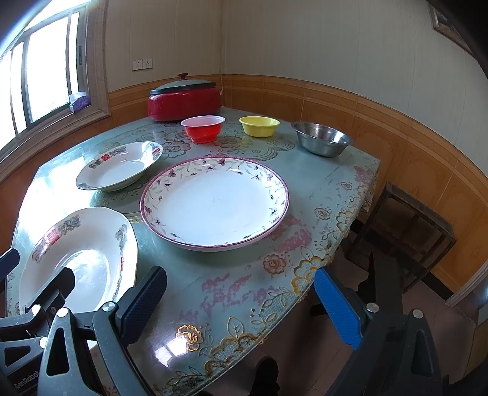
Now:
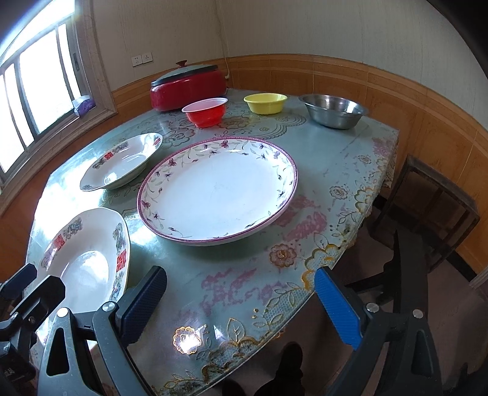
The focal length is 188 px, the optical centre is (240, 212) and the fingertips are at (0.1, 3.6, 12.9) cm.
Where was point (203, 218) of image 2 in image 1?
[203, 227]
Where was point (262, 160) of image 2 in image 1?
[256, 180]
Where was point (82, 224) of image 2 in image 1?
[80, 221]
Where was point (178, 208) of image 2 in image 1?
[178, 217]
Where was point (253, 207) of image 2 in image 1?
[248, 221]
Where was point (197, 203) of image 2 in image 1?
[197, 214]
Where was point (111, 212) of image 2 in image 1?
[114, 212]
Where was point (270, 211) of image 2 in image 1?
[264, 225]
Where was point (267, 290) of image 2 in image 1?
[262, 293]
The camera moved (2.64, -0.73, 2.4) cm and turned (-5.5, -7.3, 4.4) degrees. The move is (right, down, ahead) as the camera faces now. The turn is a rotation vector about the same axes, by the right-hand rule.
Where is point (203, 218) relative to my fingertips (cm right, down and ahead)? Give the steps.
Match in image 1: (203, 227)
Lens distortion: small
Without the rotation = (203, 227) rotated by (5.5, 7.3, -4.4) degrees = (228, 211)
Shift in x = 228 - 203 = 25 px
Pixels from centre = 228 - 240 = -12 px
Depth = (focal length * move right - pixels from centre * move ahead) / shift = (188 * 2.64 - (-12) * 2.4) / 25 = (496.32 - (-28.8)) / 25 = 525.12 / 25 = 21.0 cm
Right of the camera = (x - centre x) * depth / focal length = (203 - 240) * 21.0 / 188 = -4.1 cm
Down from the camera = (y - centre y) * depth / focal length = (218 - 212) * 21.0 / 188 = 0.7 cm
From the fingertips = (right, down, depth) - fingertips = (-4.1, 0.7, 21.0) - (0.1, 3.6, 12.9) = (-4.2, -2.9, 8.1) cm
Between the fingers? no
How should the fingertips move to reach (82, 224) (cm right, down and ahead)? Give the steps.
Match in image 1: (80, 221)
Lens distortion: too large to triangulate
Depth: about 19.5 cm
Right of the camera: about -22.4 cm
Down from the camera: about 1.7 cm
From the fingertips = (right, down, depth) - fingertips = (-22.4, 1.7, 19.5) - (0.1, 3.6, 12.9) = (-22.5, -1.9, 6.6) cm
Between the fingers? no
